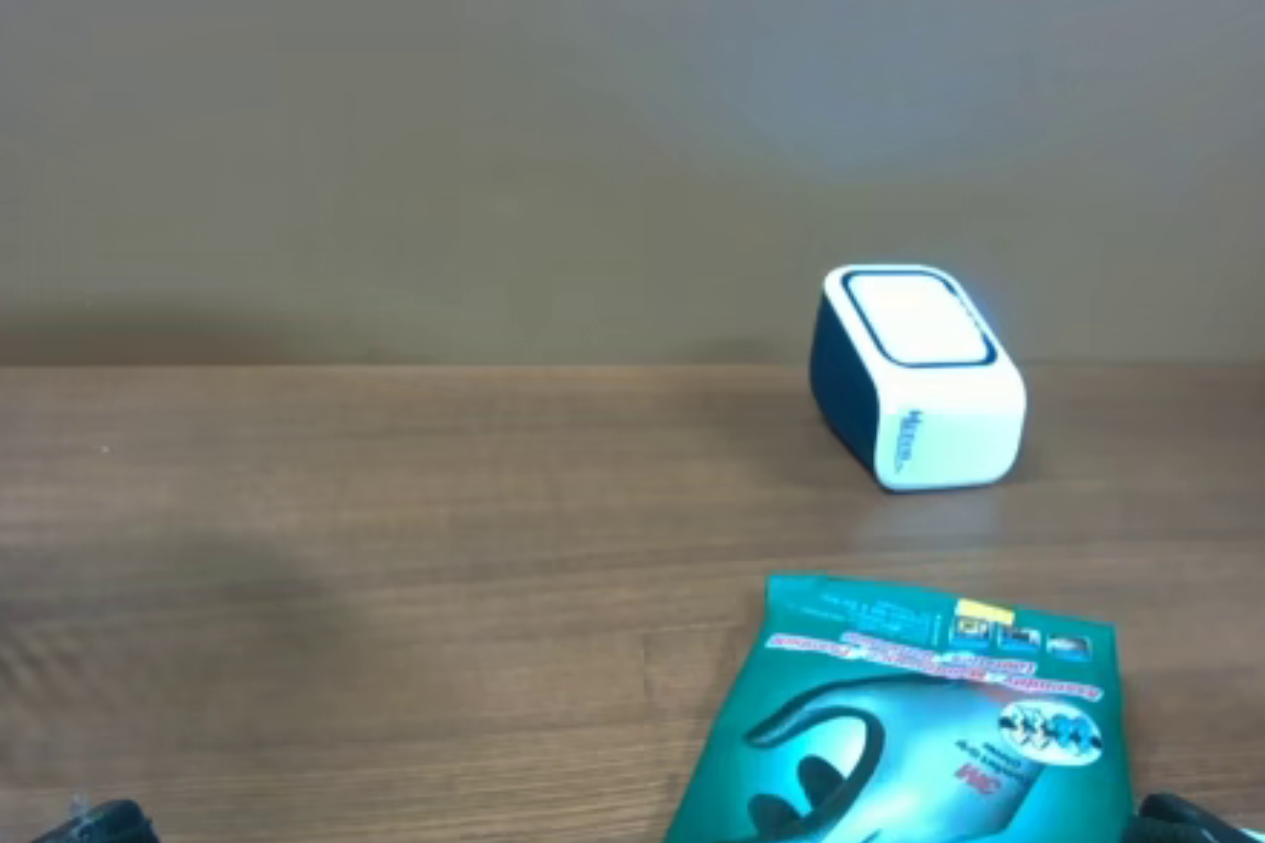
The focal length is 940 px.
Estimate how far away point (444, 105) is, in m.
0.519
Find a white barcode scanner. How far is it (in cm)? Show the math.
Position in the image: (915, 378)
Edges: (812, 378), (1022, 378)
Span in pixels = 1022 - 812 = 210 px
True span ≈ 11.4 cm
Depth = focal length × true span / span in pixels = 940 × 11.4 / 210 = 51.0 cm
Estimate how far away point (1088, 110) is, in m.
0.585
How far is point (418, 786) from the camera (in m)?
0.308
